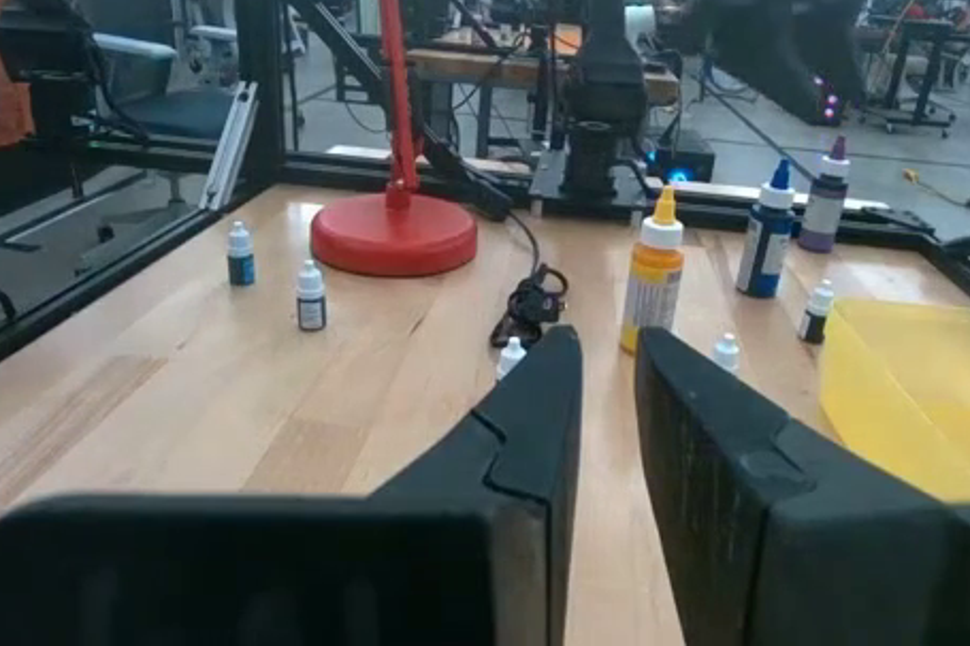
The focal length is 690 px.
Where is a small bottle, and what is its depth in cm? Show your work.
Pixel: (310, 280)
Edge pixels: (311, 261), (311, 329)
Size in pixels = 329 - 261 = 68 px
Physical size ≈ 4.9 cm
Depth = focal length × physical size / size in pixels = 690 × 4.9 / 68 = 49.7 cm
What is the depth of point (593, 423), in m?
0.416
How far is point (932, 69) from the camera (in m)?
3.966
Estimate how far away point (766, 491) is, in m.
0.061
